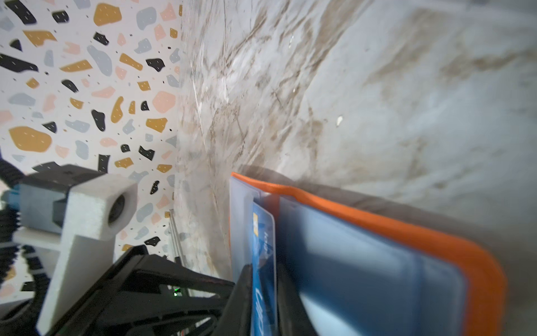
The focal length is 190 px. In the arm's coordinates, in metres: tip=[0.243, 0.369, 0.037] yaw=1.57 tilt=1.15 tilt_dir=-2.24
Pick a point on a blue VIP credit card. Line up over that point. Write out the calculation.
Blue VIP credit card: at (263, 254)
Going straight down, the gripper lands at: (263, 274)
Offset right in the image: about 0.003 m
Offset up in the image: about 0.009 m
Image right, in the arm's axes = (cos(yaw), sin(yaw)) = (cos(1.57), sin(1.57)) = (0.001, 1.000)
Image up, in the arm's axes = (-sin(yaw), cos(yaw)) = (-1.000, 0.001)
Move = offset right * image right + offset up * image up = 0.003 * (0.001, 1.000) + 0.009 * (-1.000, 0.001) = (-0.009, 0.003) m
New position = tip + move = (0.243, 0.369) + (-0.009, 0.003) = (0.234, 0.372) m
Length of the move = sqrt((-0.009)^2 + 0.003^2) = 0.009 m
Lined up already (within 0.02 m)? 0.009 < 0.02, so yes
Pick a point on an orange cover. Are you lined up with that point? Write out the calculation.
Orange cover: at (454, 250)
Going straight down, the gripper lands at: (263, 274)
Offset right in the image: about 0.068 m
Offset up in the image: about 0.023 m
Image right, in the arm's axes = (cos(yaw), sin(yaw)) = (cos(1.57), sin(1.57)) = (0.001, 1.000)
Image up, in the arm's axes = (-sin(yaw), cos(yaw)) = (-1.000, 0.001)
Move = offset right * image right + offset up * image up = 0.068 * (0.001, 1.000) + 0.023 * (-1.000, 0.001) = (-0.023, 0.068) m
New position = tip + move = (0.243, 0.369) + (-0.023, 0.068) = (0.220, 0.437) m
Length of the move = sqrt((-0.023)^2 + 0.068^2) = 0.072 m
Lined up (within 0.02 m)? 0.072 >= 0.02, so no
